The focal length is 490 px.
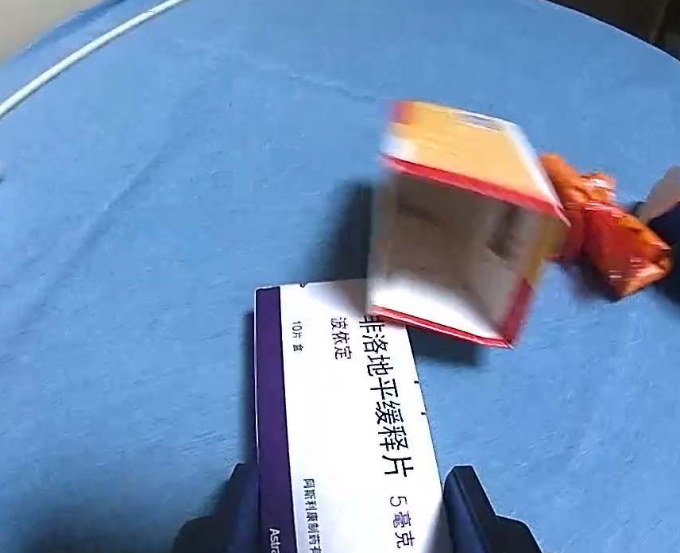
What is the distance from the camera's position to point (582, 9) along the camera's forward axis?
1535 millimetres

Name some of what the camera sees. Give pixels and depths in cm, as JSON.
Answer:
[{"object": "white straw", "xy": [96, 44], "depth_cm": 36.5}, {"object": "blue tablecloth", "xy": [33, 444], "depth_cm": 12.9}, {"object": "crumpled orange wrapper", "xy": [605, 230], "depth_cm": 16.9}]

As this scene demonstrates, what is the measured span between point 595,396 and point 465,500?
81 millimetres

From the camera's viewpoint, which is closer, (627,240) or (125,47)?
(627,240)

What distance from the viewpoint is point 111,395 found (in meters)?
0.14

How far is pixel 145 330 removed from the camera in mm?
160

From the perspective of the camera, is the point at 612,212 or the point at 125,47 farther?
the point at 125,47

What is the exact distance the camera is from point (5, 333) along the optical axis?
0.16 meters

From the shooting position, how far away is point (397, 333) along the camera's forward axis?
13.9 centimetres

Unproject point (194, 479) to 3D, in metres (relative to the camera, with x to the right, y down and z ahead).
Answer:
(-0.042, 0.057, 0.126)

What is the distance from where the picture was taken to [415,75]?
0.30m

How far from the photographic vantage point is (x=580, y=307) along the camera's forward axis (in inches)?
6.79

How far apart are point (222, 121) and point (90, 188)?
0.261ft

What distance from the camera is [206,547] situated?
77 millimetres

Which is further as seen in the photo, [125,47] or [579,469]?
[125,47]

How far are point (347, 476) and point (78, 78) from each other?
0.36 m

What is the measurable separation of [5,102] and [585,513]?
437mm

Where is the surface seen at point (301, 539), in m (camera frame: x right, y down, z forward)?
(-0.009, 0.058, 0.097)
